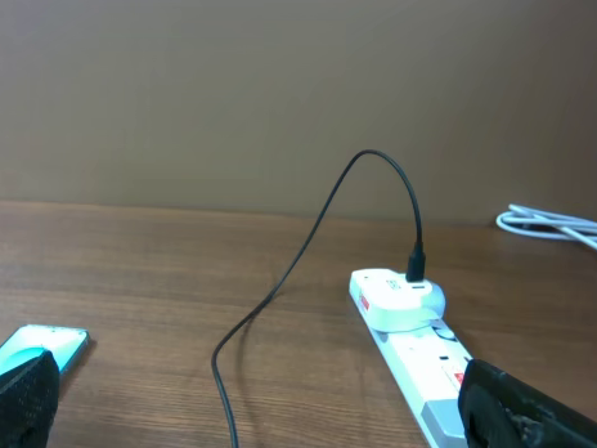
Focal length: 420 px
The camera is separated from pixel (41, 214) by 587mm.
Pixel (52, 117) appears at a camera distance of 578mm.
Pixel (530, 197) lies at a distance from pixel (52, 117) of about 714mm.
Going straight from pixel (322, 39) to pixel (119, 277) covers 389mm.
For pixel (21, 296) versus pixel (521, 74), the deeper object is pixel (521, 74).
